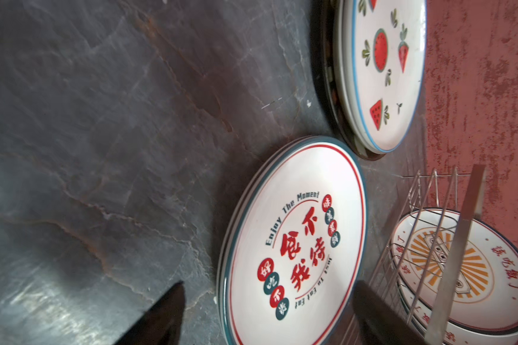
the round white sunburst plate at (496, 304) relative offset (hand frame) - right: 319 millimeters, down: 184 millimeters, forward: 110 millimeters
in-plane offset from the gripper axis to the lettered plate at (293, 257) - right: 26 millimeters, down: 65 millimeters
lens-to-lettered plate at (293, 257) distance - 196 millimeters
